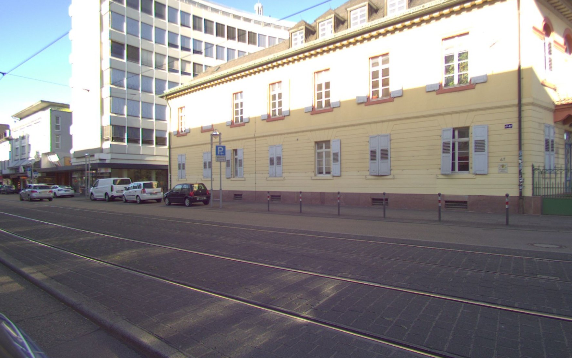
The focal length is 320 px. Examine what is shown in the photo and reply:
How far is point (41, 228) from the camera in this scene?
34.2ft

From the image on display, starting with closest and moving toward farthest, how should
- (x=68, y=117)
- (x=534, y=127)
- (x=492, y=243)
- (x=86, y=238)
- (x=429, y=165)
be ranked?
(x=492, y=243) → (x=86, y=238) → (x=534, y=127) → (x=429, y=165) → (x=68, y=117)

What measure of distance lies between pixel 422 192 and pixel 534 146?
14.9 feet

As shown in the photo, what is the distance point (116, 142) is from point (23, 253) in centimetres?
4013

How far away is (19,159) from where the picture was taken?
6017cm

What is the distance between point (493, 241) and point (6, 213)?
70.3 ft

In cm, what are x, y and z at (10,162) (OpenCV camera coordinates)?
(-5534, -323, 6385)

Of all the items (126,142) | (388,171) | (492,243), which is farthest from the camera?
(126,142)

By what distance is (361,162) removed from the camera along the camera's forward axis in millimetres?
17296

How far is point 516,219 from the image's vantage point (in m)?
11.6

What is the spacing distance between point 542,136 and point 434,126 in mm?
4015

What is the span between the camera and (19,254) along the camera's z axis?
645 cm

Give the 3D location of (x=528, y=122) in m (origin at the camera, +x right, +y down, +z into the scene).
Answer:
(9.54, -2.16, 12.95)

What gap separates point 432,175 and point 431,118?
2.52 m

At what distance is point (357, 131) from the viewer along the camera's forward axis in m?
17.4

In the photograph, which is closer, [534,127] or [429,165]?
[534,127]

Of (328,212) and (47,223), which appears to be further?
(328,212)

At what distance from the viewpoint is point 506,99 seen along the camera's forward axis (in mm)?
13362

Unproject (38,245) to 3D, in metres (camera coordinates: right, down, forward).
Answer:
(-5.72, 1.50, 7.36)

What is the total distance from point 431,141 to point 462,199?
2849 mm

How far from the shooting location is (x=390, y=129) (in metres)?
16.3

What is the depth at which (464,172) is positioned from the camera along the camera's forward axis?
570 inches
